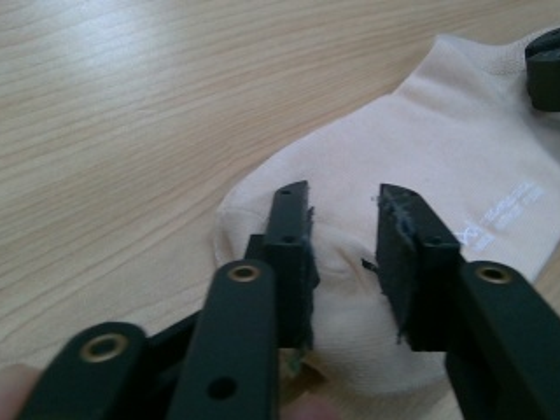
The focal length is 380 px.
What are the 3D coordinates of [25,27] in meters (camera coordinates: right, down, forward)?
(-0.099, -0.071, 0.154)

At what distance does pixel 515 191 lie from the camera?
137 millimetres

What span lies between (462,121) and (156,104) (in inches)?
4.81

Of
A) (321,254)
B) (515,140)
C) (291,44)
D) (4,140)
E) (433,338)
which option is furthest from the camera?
(291,44)

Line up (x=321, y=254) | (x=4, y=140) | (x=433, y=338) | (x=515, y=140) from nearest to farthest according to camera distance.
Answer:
(x=433, y=338) → (x=321, y=254) → (x=4, y=140) → (x=515, y=140)

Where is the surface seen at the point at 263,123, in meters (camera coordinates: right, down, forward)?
(-0.006, -0.033, 0.147)

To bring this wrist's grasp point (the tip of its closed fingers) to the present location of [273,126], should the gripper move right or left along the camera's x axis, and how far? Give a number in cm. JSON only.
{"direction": "left", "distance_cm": 2.0}

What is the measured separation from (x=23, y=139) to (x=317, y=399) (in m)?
0.12

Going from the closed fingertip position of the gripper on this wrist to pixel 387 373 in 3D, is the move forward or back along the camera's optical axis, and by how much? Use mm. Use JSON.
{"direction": "back", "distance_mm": 22}

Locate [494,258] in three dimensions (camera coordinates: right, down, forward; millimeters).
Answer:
(69, 15, 116)

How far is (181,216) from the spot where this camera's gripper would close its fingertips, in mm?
50

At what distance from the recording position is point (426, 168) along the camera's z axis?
5.29 inches

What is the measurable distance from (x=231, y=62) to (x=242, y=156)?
0.164 ft

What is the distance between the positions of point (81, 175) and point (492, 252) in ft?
0.44

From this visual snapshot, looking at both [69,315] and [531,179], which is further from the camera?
[531,179]

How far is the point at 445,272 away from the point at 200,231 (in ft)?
0.24

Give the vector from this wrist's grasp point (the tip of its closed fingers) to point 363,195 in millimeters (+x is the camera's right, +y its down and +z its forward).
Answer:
(9, -12, 8)

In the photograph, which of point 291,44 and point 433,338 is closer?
point 433,338

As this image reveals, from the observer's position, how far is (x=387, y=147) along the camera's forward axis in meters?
0.14

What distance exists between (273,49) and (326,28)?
0.03 meters

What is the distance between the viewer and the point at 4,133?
0.13m

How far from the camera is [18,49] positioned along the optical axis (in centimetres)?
14.8

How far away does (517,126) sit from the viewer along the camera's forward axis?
0.508ft

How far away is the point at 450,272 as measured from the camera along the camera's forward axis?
2.89 inches

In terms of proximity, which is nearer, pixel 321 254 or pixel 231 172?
pixel 321 254

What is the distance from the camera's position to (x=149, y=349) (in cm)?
6.4

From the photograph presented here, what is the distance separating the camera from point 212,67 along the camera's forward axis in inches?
6.23
